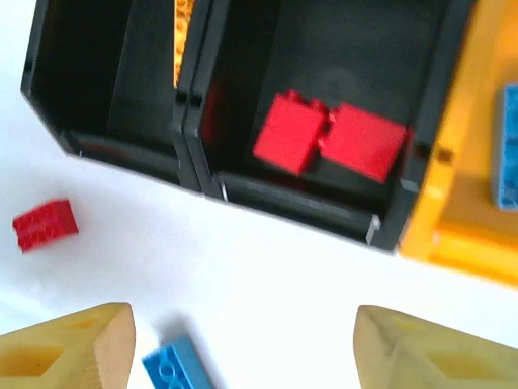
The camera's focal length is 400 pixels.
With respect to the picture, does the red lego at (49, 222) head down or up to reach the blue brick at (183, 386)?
Down
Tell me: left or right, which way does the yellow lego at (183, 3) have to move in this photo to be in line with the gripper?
Right
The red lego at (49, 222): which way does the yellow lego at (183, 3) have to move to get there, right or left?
Left
